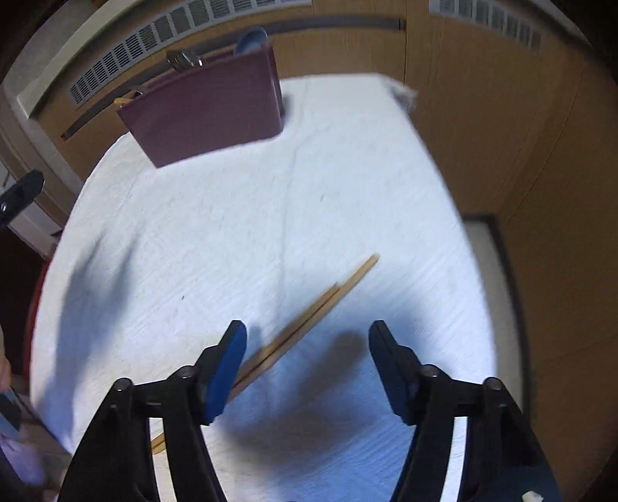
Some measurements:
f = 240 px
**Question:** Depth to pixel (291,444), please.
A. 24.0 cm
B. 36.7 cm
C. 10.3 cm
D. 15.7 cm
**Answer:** C

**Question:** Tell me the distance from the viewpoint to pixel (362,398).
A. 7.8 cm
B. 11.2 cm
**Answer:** B

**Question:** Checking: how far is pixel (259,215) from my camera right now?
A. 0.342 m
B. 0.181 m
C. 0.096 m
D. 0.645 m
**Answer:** B

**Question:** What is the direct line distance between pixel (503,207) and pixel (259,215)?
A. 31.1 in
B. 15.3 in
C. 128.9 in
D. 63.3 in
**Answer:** A

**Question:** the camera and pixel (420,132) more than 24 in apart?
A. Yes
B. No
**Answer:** B

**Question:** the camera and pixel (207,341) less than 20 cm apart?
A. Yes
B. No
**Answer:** A

